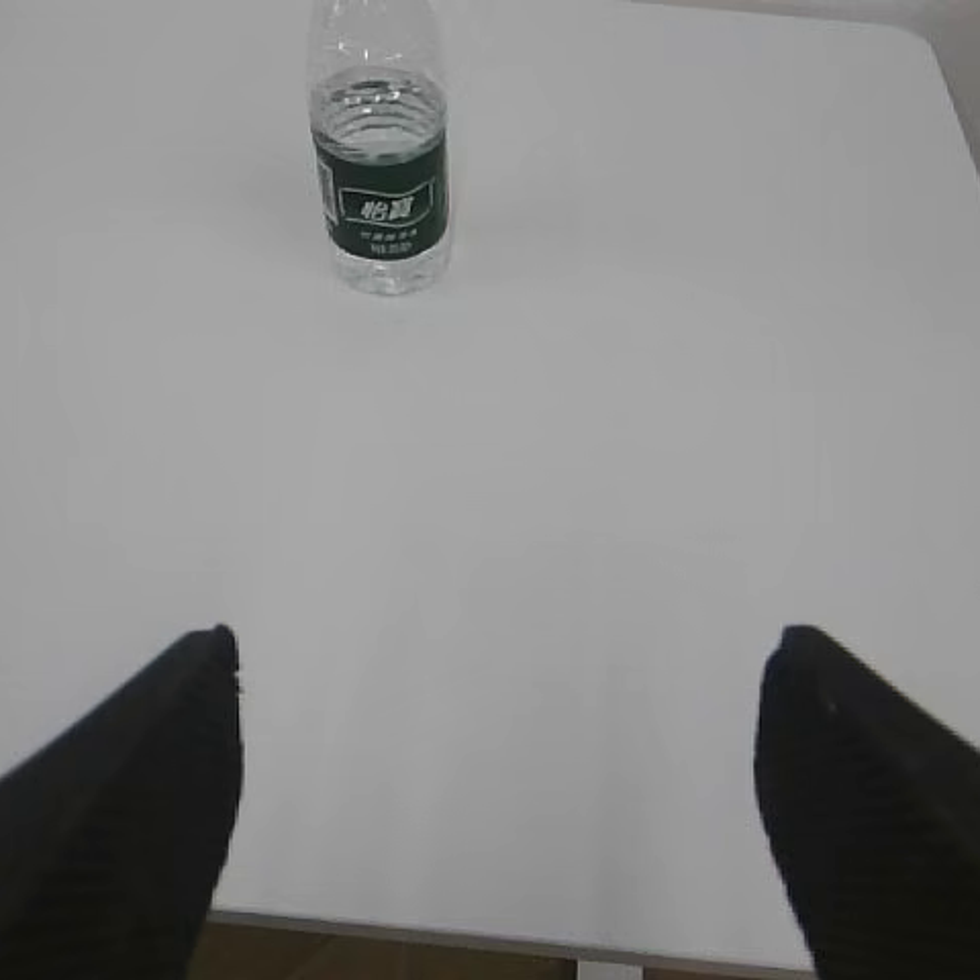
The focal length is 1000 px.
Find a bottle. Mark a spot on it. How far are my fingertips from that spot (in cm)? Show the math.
Where the fingertips would meet: at (495, 663), depth ≈ 12.1 cm
Bottle: at (382, 162), depth ≈ 42.2 cm
Ahead = object depth - fingertip depth = 42.2 - 12.1 = 30.1 cm
Right of the fingertips ≈ -5.0 cm
Down from the fingertips ≈ -14.8 cm
Straight-line distance = √(ahead² + right² + down²) = √(30.1² + (-5.0)² + (-14.8)²) = 33.9 cm
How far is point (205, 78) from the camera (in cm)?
58.1
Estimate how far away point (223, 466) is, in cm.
41.7
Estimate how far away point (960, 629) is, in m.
0.390
